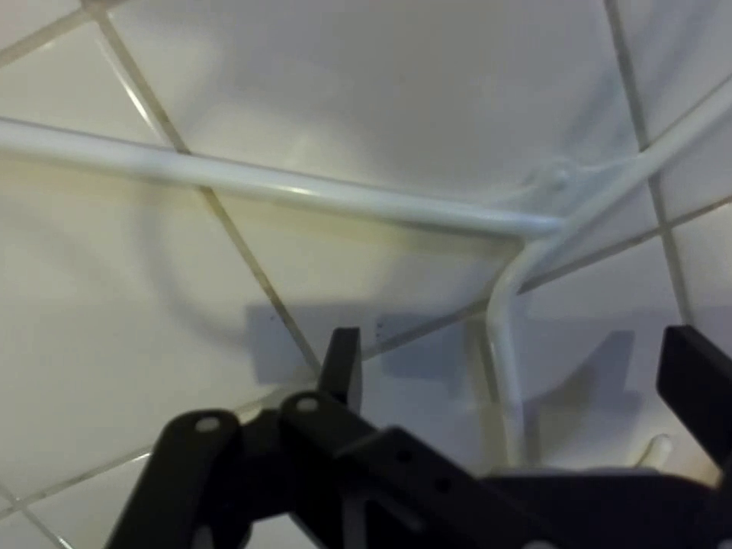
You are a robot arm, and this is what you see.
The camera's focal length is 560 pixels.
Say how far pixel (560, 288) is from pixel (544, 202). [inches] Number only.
1.1
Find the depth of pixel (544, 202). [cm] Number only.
15.0
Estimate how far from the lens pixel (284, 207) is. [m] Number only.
0.153
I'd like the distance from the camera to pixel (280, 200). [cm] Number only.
15.2
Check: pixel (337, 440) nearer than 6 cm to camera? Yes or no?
No
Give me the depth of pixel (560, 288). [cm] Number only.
16.3
